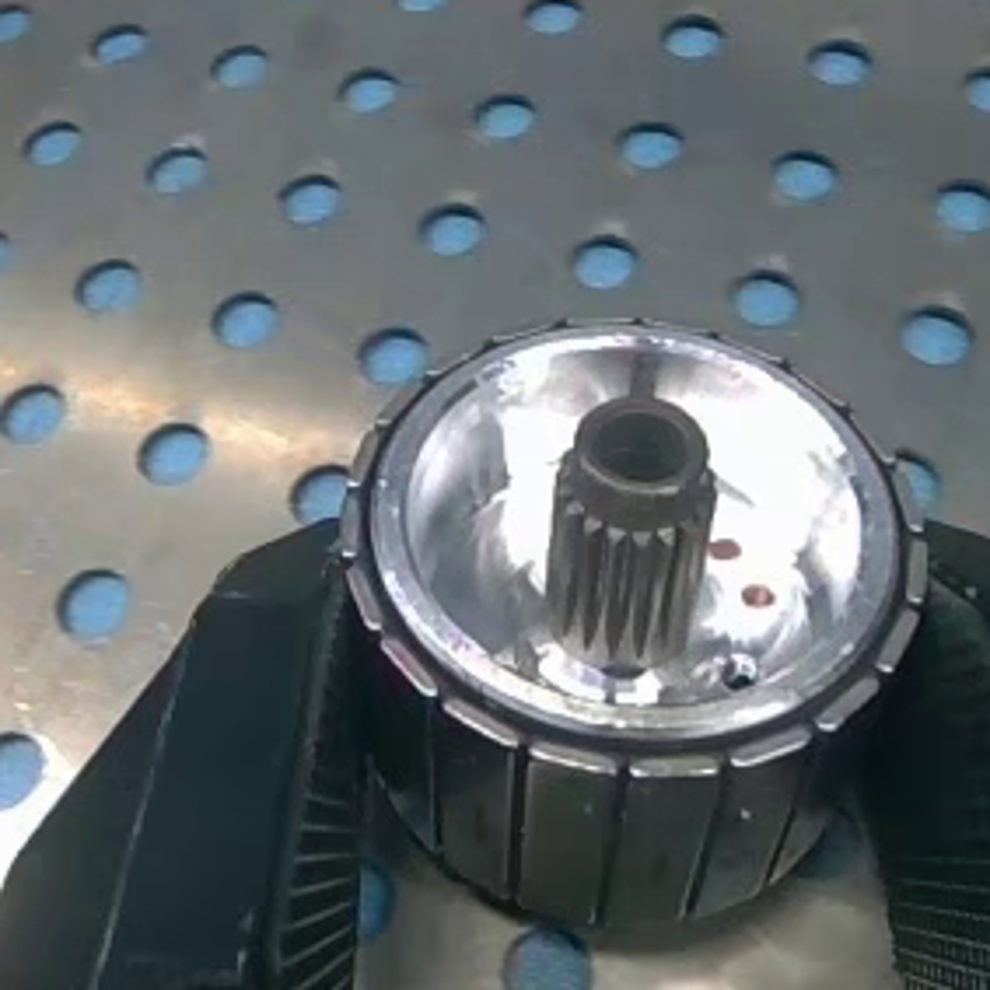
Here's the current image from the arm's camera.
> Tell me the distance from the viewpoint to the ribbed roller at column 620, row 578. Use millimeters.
Estimated at 82 millimeters.
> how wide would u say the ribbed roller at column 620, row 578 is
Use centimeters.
Close to 3.3 centimeters.
